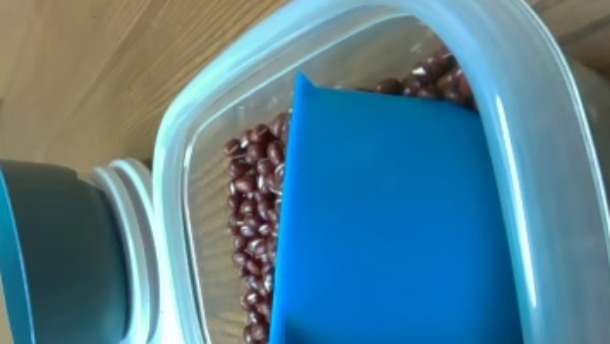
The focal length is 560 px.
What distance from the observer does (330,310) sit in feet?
0.32

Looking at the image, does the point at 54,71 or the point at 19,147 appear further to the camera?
the point at 19,147

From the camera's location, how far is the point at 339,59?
0.464 ft

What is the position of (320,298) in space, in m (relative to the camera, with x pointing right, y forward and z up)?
(0.003, 0.098, -0.023)

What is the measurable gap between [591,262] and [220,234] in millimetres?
151

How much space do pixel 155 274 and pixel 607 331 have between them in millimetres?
314

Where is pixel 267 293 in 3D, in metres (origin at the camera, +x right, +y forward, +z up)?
(-0.013, 0.194, -0.043)

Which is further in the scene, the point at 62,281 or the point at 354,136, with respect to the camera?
the point at 62,281

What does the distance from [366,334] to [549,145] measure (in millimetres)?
44

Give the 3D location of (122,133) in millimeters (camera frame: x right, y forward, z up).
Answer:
(-153, 466, 32)

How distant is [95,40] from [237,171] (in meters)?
0.37

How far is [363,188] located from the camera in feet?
0.34

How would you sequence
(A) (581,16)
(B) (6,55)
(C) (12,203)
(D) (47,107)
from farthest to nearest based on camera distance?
(B) (6,55), (D) (47,107), (C) (12,203), (A) (581,16)

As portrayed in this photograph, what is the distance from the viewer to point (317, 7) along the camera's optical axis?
0.397 feet

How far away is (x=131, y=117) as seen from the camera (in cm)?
44.2

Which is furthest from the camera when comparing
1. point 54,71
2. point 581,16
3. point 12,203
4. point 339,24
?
point 54,71

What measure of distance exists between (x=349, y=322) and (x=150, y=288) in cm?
28.2

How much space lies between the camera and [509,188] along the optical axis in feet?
0.28

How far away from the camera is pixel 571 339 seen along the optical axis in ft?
0.26

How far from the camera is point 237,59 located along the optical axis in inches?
5.96

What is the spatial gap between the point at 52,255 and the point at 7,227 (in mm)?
147

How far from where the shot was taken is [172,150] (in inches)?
7.80

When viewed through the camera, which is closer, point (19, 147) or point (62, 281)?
point (62, 281)
